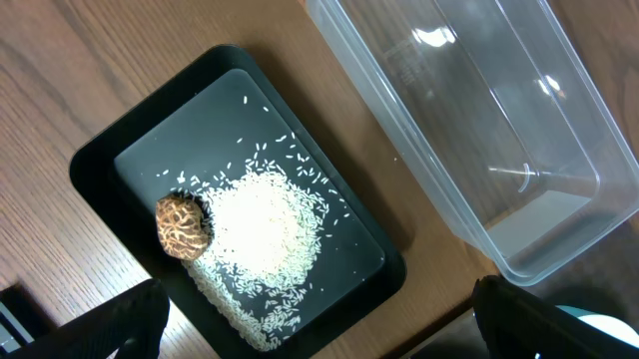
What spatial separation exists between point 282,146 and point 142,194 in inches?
5.70

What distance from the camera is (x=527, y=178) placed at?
1.115 feet

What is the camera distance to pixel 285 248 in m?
0.327

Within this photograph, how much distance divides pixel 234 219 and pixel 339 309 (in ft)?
0.463

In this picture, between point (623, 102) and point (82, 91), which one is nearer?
point (82, 91)

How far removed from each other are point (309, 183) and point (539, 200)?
23.3 centimetres

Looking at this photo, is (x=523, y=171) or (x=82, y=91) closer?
(x=82, y=91)

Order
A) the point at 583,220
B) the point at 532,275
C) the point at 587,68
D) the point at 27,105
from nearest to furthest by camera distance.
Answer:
the point at 532,275 → the point at 583,220 → the point at 27,105 → the point at 587,68

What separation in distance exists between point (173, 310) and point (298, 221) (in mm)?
154

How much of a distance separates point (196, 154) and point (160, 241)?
8.9 centimetres

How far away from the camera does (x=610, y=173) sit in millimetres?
260

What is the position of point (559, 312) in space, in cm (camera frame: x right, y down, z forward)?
(5.2, 2.9, 7.0)

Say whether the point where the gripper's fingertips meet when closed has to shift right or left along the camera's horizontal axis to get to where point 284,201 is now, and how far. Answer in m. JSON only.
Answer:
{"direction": "left", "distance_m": 0.037}

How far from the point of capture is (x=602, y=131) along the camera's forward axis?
24.8 cm

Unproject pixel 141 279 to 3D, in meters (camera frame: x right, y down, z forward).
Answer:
(-0.180, 0.099, 0.321)

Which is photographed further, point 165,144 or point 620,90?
point 620,90

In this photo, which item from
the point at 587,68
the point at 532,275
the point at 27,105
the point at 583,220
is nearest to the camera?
the point at 532,275

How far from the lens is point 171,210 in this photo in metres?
0.297

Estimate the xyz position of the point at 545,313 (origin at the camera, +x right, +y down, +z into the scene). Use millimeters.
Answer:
(48, 29, 70)

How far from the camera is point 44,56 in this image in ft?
0.990

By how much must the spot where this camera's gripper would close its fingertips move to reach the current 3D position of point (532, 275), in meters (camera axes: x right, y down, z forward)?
(0.161, 0.039, 0.149)

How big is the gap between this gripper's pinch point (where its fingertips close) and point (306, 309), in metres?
0.259

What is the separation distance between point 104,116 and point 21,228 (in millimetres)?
136

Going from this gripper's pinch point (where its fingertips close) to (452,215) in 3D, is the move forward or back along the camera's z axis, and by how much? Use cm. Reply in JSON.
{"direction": "forward", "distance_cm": 19.7}

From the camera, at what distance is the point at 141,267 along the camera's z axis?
0.320 meters

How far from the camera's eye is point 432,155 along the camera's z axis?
9.25 inches

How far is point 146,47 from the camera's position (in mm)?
307
